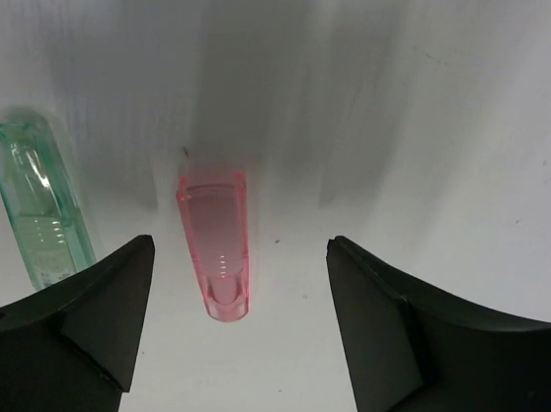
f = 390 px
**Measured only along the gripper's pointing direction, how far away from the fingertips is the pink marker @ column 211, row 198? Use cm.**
approx. 1.6 cm

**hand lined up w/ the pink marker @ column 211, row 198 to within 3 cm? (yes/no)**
yes

